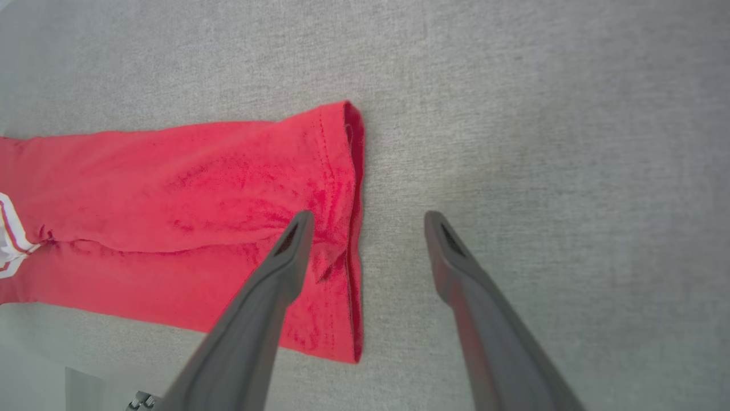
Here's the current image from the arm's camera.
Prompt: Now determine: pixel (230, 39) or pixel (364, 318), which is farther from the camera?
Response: Pixel (230, 39)

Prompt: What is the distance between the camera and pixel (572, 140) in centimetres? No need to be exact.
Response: Roughly 13 centimetres

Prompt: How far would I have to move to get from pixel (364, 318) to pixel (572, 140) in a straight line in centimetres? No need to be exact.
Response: Roughly 14 centimetres

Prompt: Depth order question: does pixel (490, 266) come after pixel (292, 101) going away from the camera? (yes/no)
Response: No

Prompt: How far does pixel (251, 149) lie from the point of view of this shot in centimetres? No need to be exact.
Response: Roughly 16 centimetres

